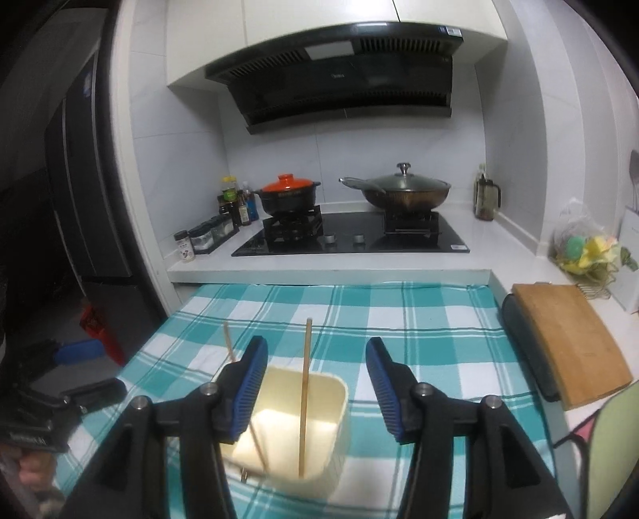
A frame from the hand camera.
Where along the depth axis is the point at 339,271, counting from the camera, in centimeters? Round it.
62 centimeters
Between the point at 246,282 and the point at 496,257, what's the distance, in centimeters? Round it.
73 centimeters
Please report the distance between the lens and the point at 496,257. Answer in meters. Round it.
0.55 meters
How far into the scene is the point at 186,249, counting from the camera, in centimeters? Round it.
79 centimeters
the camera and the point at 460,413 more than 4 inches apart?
No
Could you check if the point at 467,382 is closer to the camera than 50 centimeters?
Yes
